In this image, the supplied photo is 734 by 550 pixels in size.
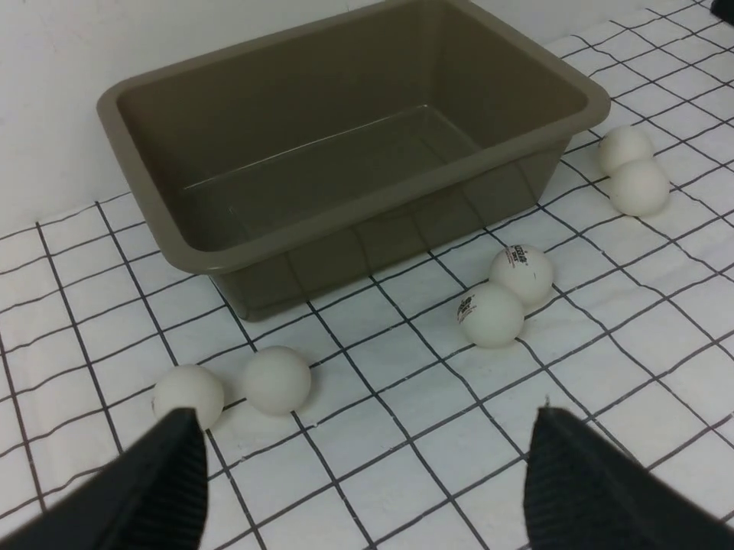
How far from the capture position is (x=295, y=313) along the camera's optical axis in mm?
456

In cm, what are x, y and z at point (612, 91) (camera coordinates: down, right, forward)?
(-16.2, 21.6, 61.8)

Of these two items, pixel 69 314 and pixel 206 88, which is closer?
pixel 69 314

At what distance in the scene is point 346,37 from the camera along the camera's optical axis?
1.781 feet

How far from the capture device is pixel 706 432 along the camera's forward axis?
1.247 feet

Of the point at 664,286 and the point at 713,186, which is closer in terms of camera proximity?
the point at 664,286

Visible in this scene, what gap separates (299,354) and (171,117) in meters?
0.222

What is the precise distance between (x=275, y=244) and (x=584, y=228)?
0.240 metres

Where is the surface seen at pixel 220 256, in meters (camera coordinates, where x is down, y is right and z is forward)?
(-0.010, -0.079, 0.369)

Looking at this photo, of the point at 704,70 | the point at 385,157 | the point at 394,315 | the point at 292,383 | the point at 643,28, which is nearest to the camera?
the point at 292,383

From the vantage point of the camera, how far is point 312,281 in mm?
439

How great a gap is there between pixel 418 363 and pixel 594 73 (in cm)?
36.7

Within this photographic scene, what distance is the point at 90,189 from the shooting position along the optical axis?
54.3cm

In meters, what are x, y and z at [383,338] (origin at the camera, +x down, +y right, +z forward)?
(0.040, 0.010, 0.437)

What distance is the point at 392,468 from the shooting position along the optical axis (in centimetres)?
37.4

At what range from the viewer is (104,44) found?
1.571 feet

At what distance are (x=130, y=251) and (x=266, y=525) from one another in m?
0.246

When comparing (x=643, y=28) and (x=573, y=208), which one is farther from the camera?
(x=643, y=28)

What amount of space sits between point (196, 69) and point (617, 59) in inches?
15.41

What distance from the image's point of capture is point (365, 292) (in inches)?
18.31

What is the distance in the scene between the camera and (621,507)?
0.275 feet

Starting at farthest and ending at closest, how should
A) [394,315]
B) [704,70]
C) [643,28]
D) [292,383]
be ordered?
[643,28] → [704,70] → [394,315] → [292,383]

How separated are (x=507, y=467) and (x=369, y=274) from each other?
16.2 cm
